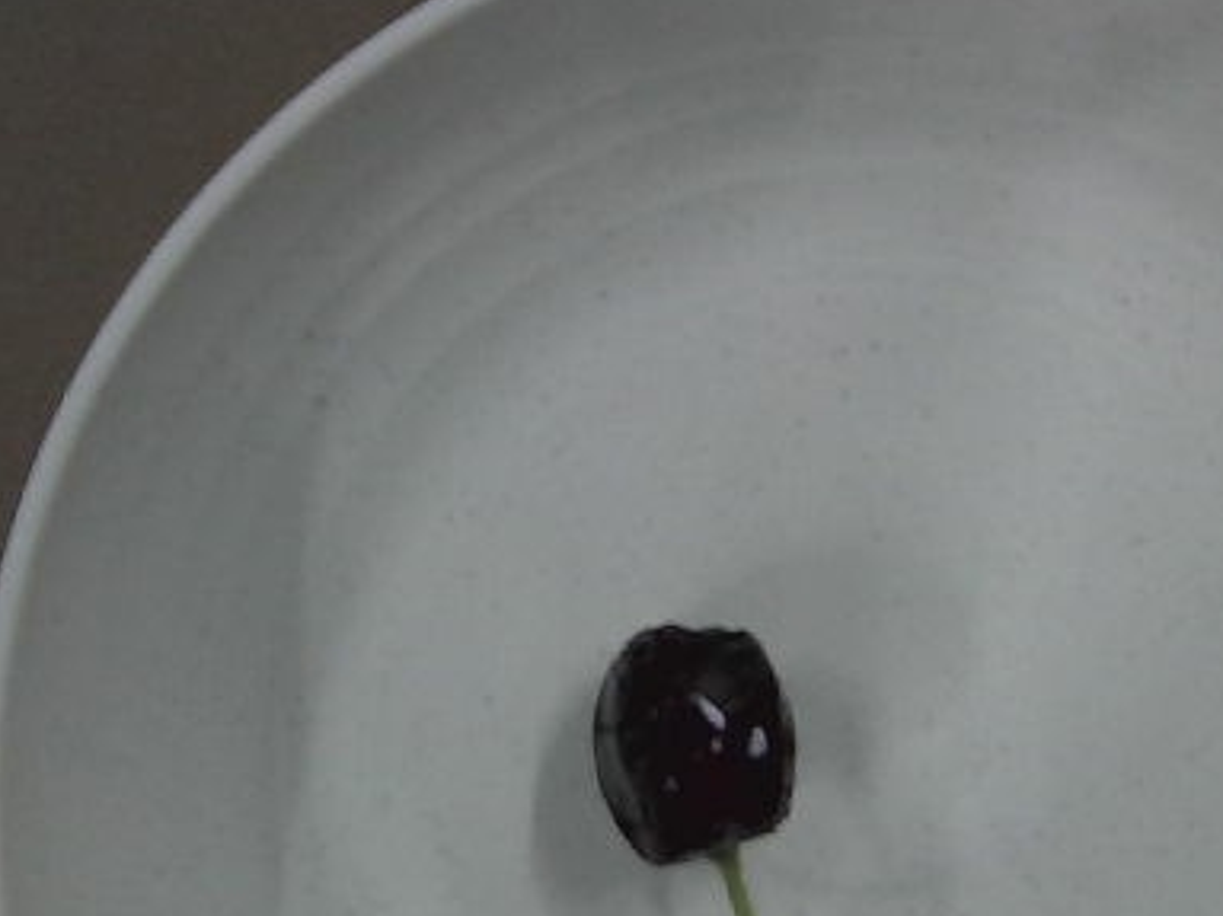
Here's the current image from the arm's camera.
Operator: Would turning the camera left swing it away from or toward the cream-white plate seen at column 225, row 314?
Robot: Toward.
Operator: Would cropping away the left half of this picture keep the part of the cream-white plate seen at column 225, row 314 in view?
Robot: No.
